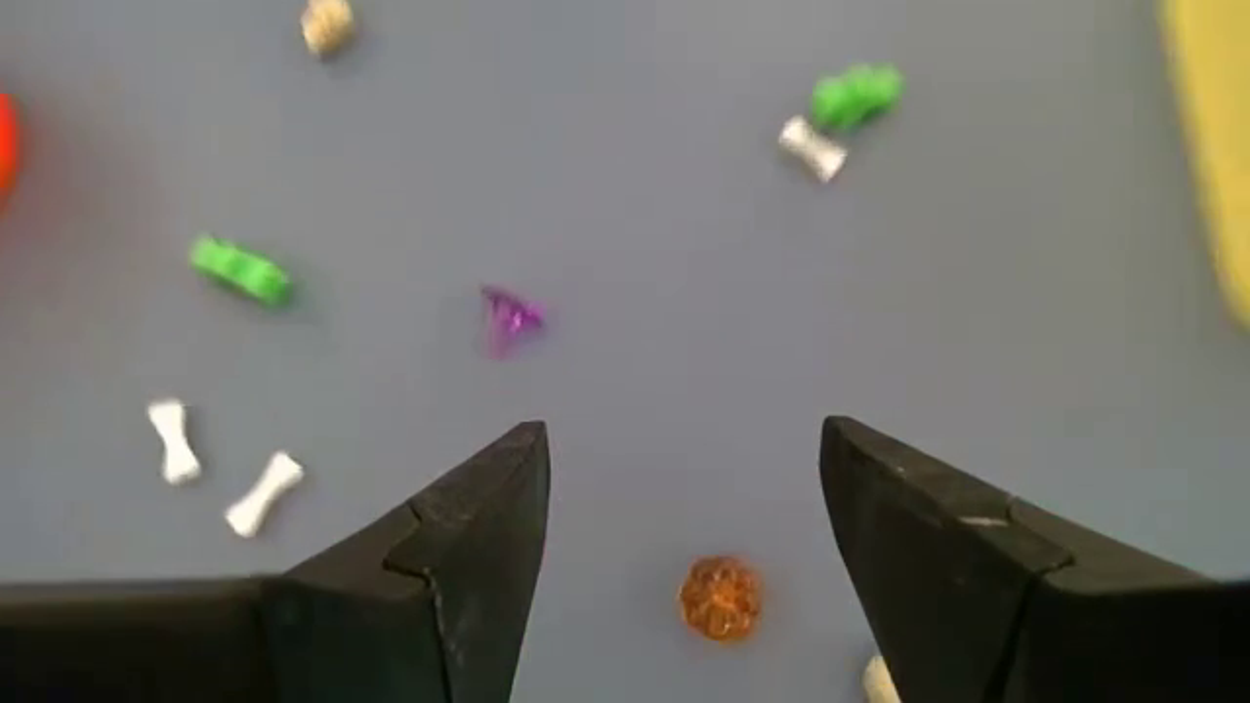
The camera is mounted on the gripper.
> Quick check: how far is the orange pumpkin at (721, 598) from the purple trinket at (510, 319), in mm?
My estimate is 108 mm.
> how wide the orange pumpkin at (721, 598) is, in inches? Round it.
It measures about 1 in.
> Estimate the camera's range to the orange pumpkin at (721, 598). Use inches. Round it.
Roughly 7 in.
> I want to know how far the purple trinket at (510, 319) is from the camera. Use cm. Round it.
Around 21 cm.
